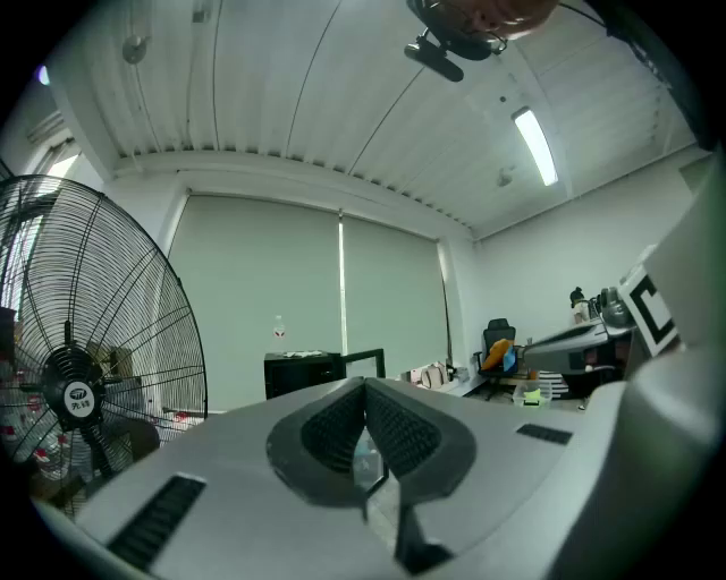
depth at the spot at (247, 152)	1.38 meters
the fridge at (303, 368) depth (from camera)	0.84 meters
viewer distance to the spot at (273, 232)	1.63 meters
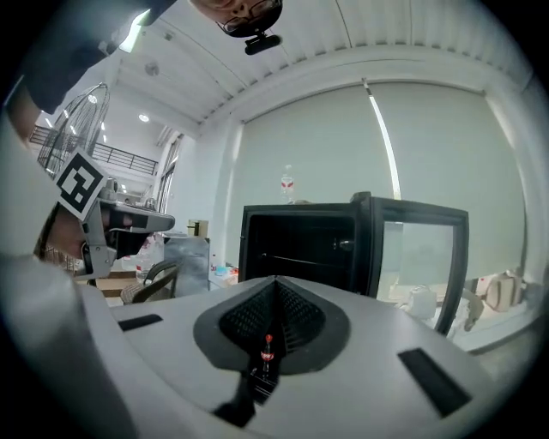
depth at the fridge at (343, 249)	0.33 meters
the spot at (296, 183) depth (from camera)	1.21 meters
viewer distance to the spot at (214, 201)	1.55 meters
